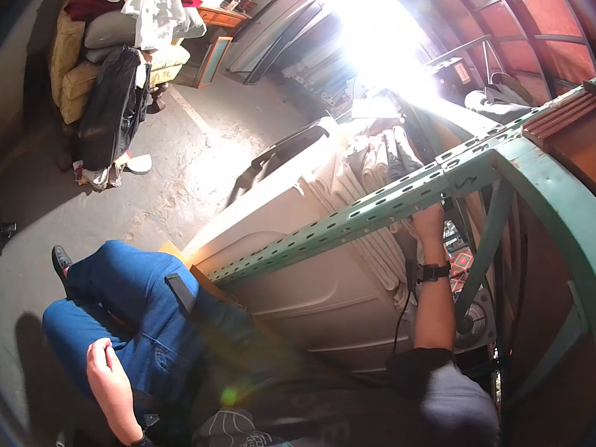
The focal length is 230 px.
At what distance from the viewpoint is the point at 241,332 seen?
43.1cm

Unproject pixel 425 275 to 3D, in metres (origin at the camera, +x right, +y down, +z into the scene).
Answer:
(0.269, 0.112, 0.424)

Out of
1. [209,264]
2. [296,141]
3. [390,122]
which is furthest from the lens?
[296,141]

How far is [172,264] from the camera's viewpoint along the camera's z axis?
454mm

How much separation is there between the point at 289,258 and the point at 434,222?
32.8cm

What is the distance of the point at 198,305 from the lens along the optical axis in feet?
1.353

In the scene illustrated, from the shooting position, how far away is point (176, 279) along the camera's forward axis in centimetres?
41.9

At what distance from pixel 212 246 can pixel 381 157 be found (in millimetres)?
516

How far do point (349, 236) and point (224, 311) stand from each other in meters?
0.299

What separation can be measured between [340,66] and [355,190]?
4.054 m

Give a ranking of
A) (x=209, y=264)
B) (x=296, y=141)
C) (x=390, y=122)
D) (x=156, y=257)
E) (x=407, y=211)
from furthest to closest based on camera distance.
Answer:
1. (x=296, y=141)
2. (x=390, y=122)
3. (x=209, y=264)
4. (x=156, y=257)
5. (x=407, y=211)

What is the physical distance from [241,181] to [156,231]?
902 millimetres

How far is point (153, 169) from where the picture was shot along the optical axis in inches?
48.96

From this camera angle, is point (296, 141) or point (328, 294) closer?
point (328, 294)

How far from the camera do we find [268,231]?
533mm

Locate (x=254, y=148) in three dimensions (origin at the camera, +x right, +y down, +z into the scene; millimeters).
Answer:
(-444, -749, 2188)

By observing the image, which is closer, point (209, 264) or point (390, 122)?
point (209, 264)

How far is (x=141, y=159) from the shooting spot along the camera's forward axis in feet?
3.906

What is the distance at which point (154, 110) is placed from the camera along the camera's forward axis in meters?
1.412

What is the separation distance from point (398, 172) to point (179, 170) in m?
1.448

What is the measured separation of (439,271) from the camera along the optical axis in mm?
406

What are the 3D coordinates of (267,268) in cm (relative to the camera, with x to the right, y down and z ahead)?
(-7.2, 10.5, 52.8)
